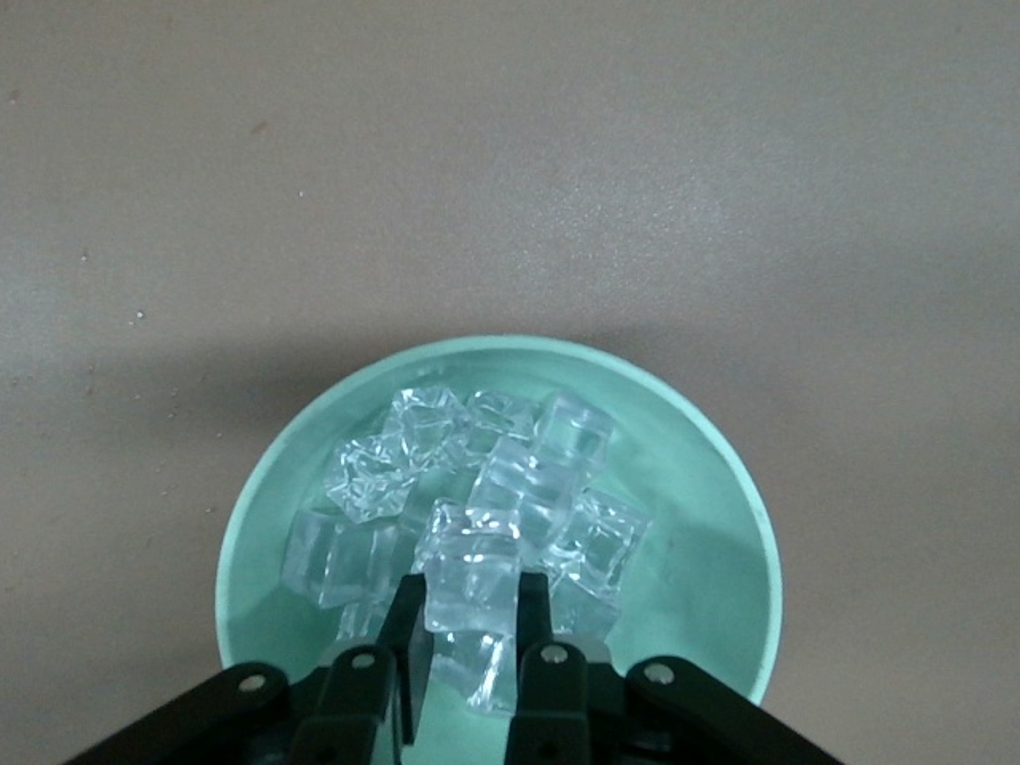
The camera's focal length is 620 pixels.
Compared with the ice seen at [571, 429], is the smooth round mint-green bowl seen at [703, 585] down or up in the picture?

Down

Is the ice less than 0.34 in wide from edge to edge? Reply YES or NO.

NO

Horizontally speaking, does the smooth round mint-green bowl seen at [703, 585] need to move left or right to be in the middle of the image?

Left

